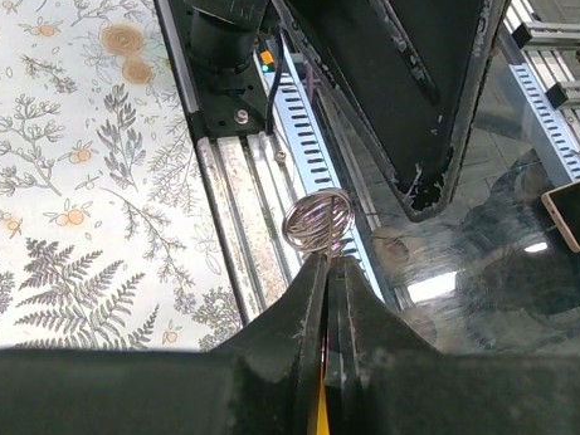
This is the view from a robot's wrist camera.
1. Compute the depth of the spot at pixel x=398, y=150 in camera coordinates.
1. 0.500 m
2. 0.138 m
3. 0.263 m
2.
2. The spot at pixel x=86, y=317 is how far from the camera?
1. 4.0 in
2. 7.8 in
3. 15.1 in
3.
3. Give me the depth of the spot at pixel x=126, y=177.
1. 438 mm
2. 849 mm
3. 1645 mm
1.
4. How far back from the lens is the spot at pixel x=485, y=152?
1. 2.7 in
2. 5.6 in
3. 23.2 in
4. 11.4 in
3.
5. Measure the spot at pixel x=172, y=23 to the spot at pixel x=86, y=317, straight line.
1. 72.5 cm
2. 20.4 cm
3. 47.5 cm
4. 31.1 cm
4.
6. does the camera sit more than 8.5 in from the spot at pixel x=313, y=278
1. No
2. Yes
1.
